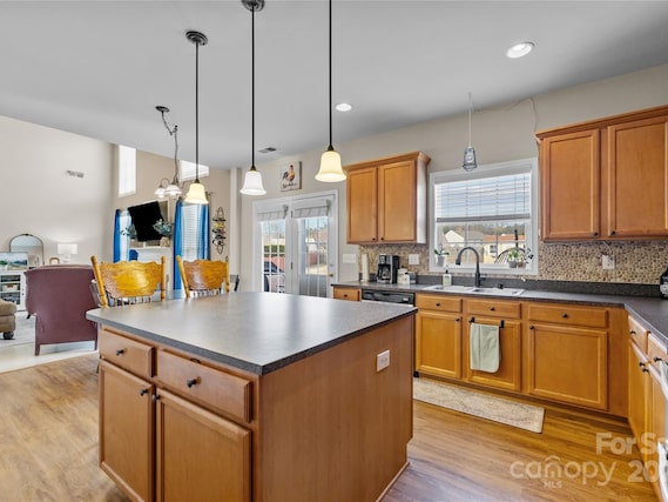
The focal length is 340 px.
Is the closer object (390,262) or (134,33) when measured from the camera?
(134,33)

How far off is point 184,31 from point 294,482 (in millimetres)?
2670

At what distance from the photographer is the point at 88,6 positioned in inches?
81.0

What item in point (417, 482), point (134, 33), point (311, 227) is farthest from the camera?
point (311, 227)

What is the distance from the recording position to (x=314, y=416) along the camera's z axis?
4.03ft

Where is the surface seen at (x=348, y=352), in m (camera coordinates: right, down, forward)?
(0.06, 0.42, 1.40)

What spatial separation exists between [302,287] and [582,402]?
3.41 metres

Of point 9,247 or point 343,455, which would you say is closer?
point 343,455

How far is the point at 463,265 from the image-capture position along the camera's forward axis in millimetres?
3610

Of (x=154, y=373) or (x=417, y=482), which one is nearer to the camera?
(x=154, y=373)

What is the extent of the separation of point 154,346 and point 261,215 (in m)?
4.21

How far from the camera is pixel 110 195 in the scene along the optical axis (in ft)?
30.5

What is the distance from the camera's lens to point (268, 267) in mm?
5445

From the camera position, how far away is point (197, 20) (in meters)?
2.18

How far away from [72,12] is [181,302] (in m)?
1.91

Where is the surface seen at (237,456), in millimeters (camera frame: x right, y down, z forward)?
(-300, 644, 1064)

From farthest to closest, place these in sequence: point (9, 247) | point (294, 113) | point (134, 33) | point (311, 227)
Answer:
1. point (9, 247)
2. point (311, 227)
3. point (294, 113)
4. point (134, 33)

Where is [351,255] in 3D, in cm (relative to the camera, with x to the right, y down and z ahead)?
(23, 6, 439)

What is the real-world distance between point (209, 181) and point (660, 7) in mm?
5936

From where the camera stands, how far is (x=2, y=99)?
10.7ft

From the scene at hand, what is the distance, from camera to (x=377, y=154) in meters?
4.23

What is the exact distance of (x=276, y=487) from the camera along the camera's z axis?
1079 mm

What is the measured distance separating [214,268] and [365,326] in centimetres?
193
